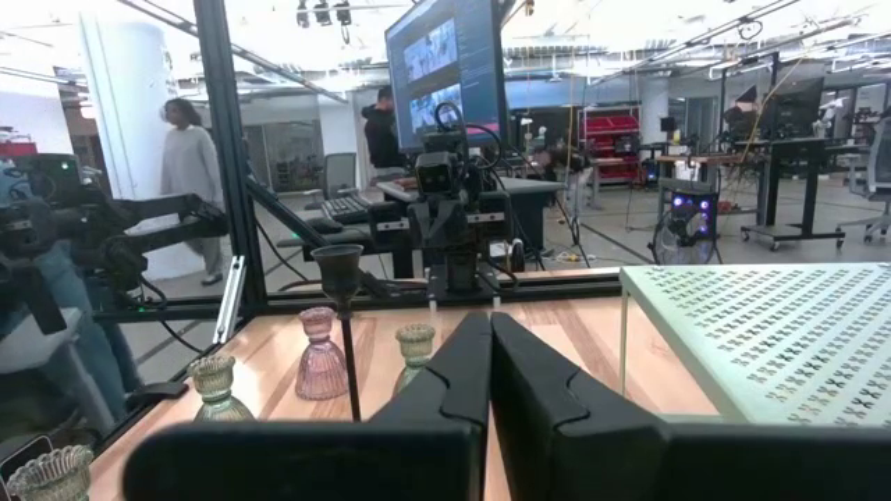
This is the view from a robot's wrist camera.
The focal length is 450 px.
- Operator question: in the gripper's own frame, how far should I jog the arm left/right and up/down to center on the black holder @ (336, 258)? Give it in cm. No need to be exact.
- 8 cm to the left, 4 cm down.
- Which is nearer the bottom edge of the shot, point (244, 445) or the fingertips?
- Point (244, 445).
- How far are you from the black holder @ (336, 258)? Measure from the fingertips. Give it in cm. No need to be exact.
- 18 cm.
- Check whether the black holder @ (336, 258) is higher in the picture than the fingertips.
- Yes.
